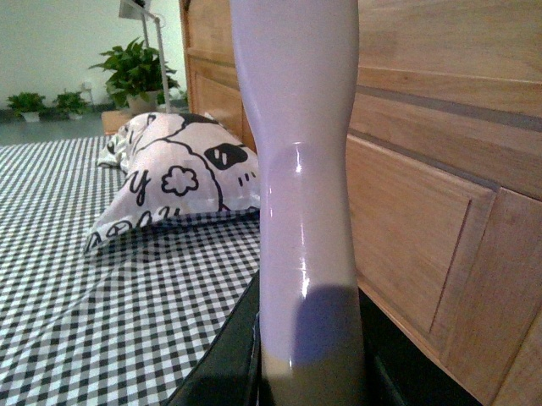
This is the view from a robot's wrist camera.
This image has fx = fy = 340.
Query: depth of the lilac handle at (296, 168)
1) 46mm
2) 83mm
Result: 2
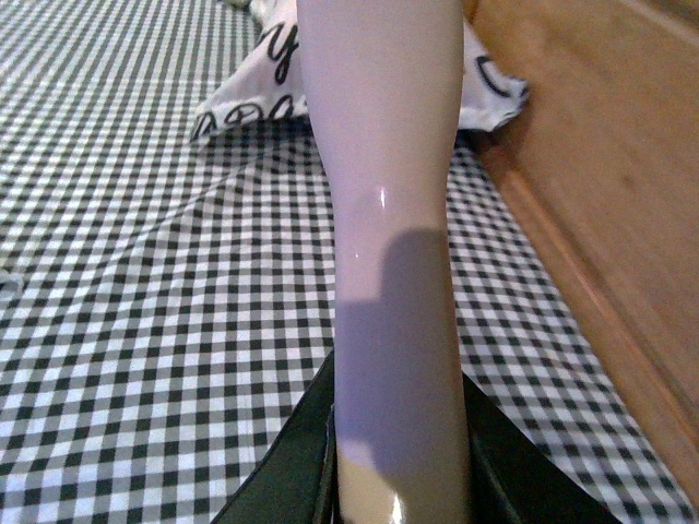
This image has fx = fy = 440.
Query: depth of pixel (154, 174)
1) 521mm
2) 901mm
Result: 1
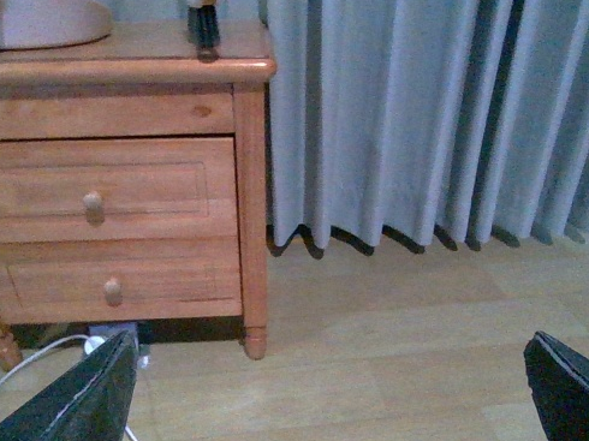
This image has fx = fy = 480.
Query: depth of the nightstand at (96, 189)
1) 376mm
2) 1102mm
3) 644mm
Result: 3
